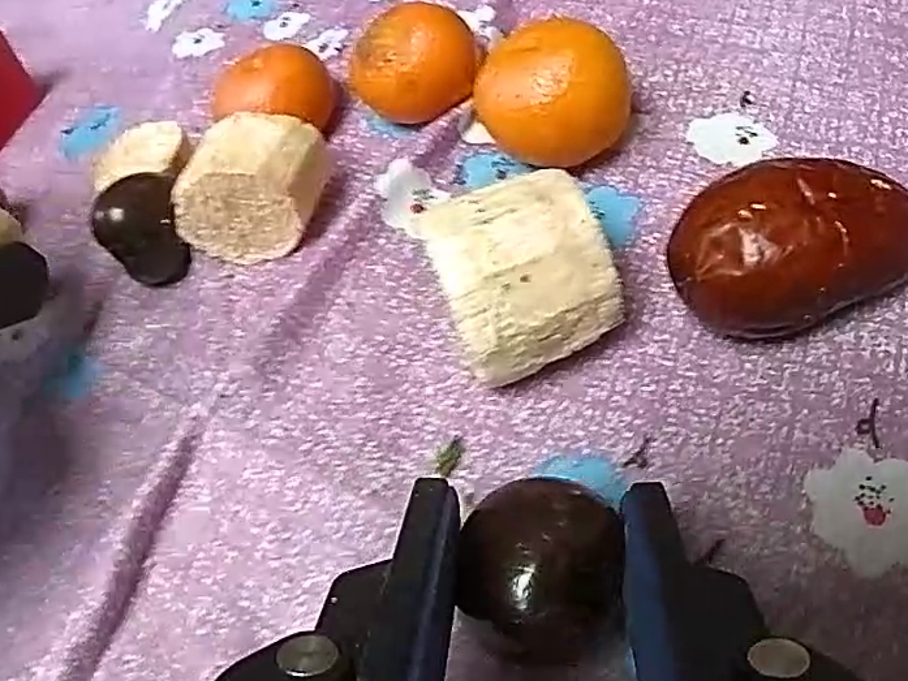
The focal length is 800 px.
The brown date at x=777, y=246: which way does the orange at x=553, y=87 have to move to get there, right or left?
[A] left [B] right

[B]

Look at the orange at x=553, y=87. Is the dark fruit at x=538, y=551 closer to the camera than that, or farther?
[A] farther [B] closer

[B]

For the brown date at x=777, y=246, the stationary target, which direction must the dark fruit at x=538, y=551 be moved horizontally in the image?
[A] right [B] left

[A]

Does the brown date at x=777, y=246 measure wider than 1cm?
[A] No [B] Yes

[B]

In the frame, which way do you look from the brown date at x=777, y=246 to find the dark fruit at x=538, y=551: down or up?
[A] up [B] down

[B]

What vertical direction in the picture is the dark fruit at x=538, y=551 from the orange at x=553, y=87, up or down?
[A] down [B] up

[A]

